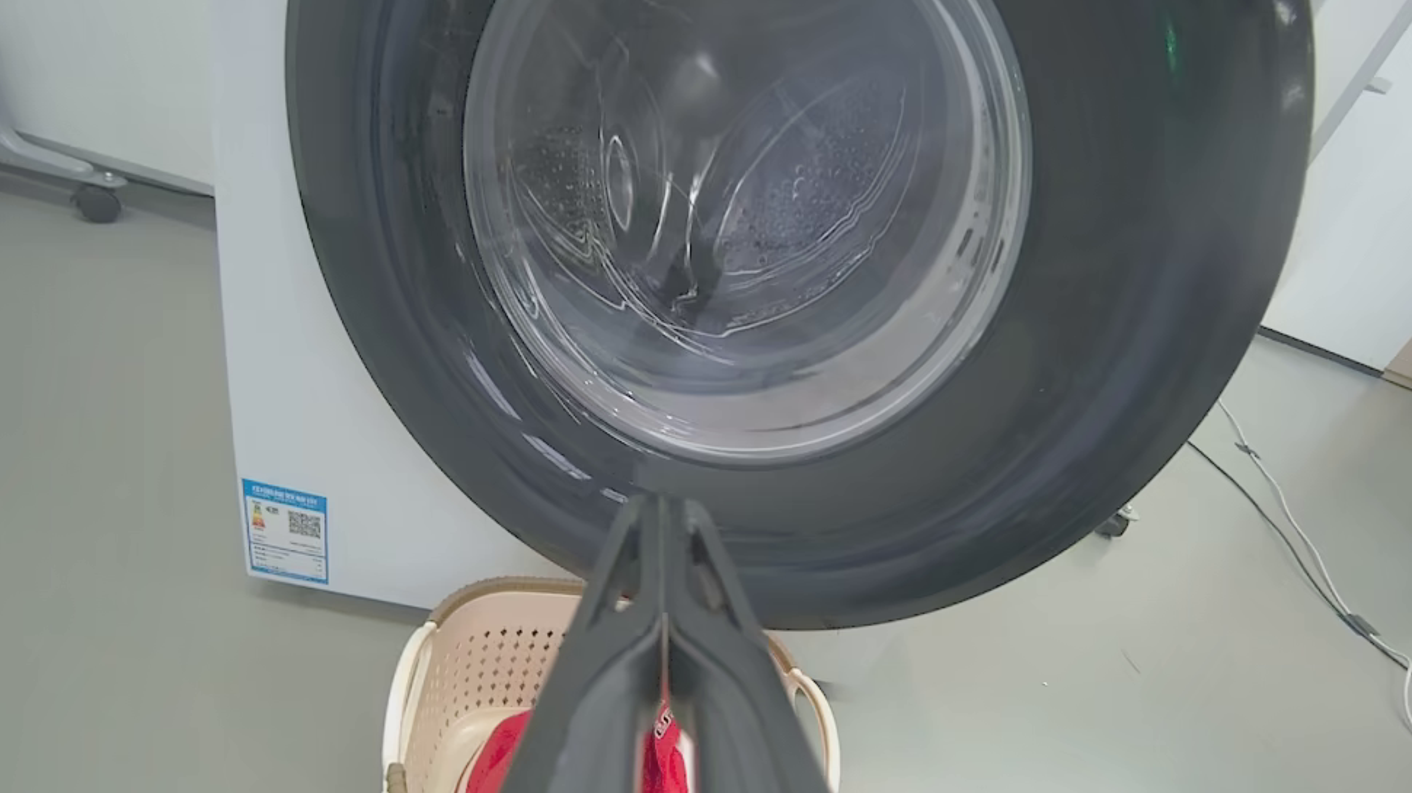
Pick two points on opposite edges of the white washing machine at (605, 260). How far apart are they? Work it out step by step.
True span ~ 57.2 cm
Edges: (220, 260), (1281, 260)
Span in pixels = 1281 - 220 = 1061 px
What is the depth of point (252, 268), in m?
0.470
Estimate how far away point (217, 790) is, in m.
0.508
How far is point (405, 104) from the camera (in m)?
0.409
